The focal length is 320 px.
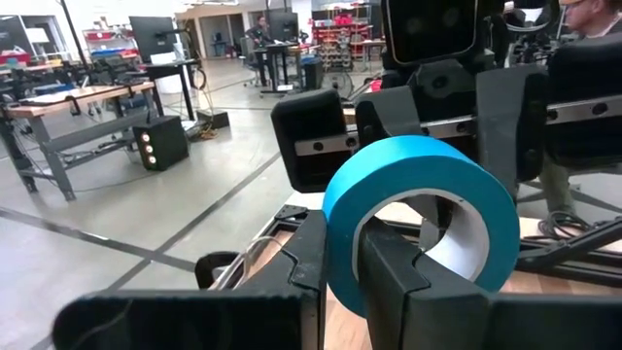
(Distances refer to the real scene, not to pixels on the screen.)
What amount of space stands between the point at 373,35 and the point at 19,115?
5.10 meters

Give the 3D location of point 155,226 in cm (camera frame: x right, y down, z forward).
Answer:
(-124.5, 37.9, 246.7)

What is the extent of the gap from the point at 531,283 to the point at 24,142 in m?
4.58

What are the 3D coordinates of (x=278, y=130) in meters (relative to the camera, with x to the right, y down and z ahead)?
(-0.020, -0.028, 0.185)

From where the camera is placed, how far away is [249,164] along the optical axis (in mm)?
3529

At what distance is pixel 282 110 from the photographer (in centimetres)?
18.0

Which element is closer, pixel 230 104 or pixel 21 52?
pixel 21 52

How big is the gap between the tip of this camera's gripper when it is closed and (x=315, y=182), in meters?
0.09

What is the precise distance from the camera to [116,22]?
4403mm

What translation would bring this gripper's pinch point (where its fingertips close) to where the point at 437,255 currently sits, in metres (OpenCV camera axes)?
(0.035, 0.009, 0.004)

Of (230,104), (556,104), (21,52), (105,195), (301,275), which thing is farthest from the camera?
(230,104)

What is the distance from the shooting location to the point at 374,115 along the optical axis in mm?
160

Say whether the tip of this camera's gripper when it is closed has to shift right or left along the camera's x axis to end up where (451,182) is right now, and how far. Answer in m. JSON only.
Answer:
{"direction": "right", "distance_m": 0.029}

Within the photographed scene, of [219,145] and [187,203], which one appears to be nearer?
[187,203]

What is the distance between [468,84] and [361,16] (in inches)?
247.51

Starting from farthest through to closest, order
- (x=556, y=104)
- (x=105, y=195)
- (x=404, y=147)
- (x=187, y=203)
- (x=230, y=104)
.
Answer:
(x=230, y=104) → (x=105, y=195) → (x=187, y=203) → (x=556, y=104) → (x=404, y=147)

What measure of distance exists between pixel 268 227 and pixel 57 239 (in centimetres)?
249.6

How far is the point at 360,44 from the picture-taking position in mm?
5678

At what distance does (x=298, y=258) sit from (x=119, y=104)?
4.20 metres

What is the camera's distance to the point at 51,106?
110.46 inches

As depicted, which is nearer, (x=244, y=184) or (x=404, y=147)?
(x=404, y=147)

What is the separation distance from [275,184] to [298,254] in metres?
2.97

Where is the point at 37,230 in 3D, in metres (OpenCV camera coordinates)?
(-2.217, 0.427, 2.502)

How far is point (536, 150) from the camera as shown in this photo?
15.0 cm

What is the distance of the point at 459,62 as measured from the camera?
0.17 m

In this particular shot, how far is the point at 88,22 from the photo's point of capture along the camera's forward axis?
4228mm

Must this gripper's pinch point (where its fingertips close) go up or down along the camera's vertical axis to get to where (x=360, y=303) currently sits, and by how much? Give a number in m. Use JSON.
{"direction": "down", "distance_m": 0.020}
